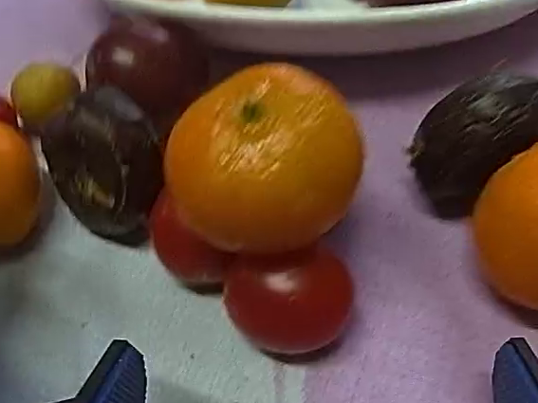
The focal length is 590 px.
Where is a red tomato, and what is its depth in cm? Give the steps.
Location: (287, 300)
Edges: (226, 311), (354, 293)
Apparent size = √((354 - 226)² + (311 - 293)²) = 129 px
True size ≈ 3.0 cm
Distance from the camera = focal length · true size / apparent size = 590 · 3.0 / 129 = 13.7 cm
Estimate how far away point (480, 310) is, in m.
0.148
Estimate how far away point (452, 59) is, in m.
0.214
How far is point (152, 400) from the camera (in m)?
0.135
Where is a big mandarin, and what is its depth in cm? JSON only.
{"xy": [264, 157], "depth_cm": 11.3}
